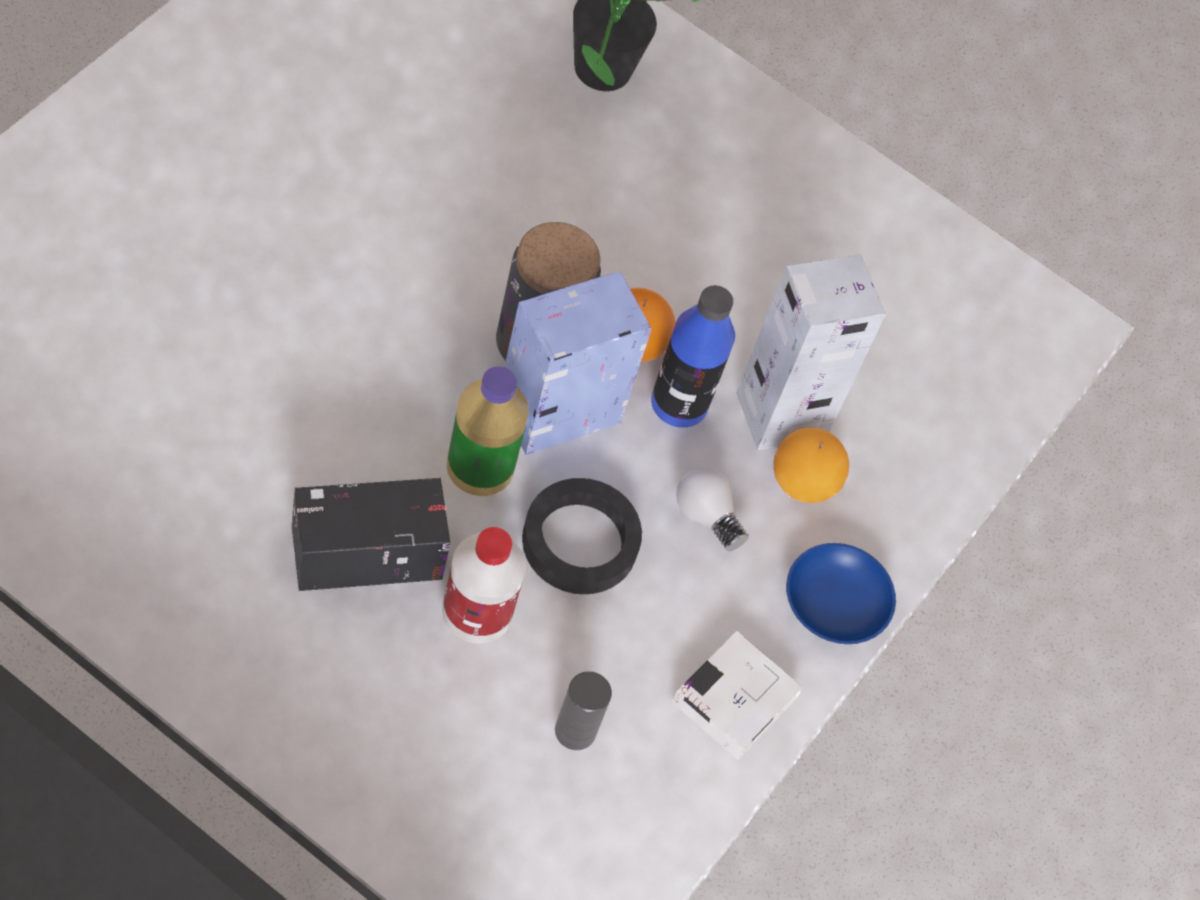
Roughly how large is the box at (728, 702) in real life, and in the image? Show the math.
Real span: about 8.8 cm
Endpoints: (704, 730), (768, 658)
Span in pixels = sqrt((768 - 704)^2 + (730 - 658)^2) = 96 px
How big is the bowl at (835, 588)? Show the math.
Real span: about 10.1 cm
Endpoints: (801, 554), (880, 633)
Span in pixels = sqrt((880 - 801)^2 + (633 - 554)^2) = 112 px
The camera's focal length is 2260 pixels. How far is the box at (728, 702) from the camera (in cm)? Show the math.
Depth = focal length * real span / span in pixels = 2260 * 8.8 / 96 = 207.2 cm
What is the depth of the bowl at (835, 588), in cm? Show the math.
Depth = focal length * real span / span in pixels = 2260 * 10.1 / 112 = 203.8 cm
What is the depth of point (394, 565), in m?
1.968
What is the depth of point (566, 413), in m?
2.050
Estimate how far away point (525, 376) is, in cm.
201.8
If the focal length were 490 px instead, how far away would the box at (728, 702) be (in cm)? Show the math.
Depth = focal length * real span / span in pixels = 490 * 8.8 / 96 = 44.9 cm
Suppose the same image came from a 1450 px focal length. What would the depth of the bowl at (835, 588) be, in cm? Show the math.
Depth = focal length * real span / span in pixels = 1450 * 10.1 / 112 = 130.8 cm
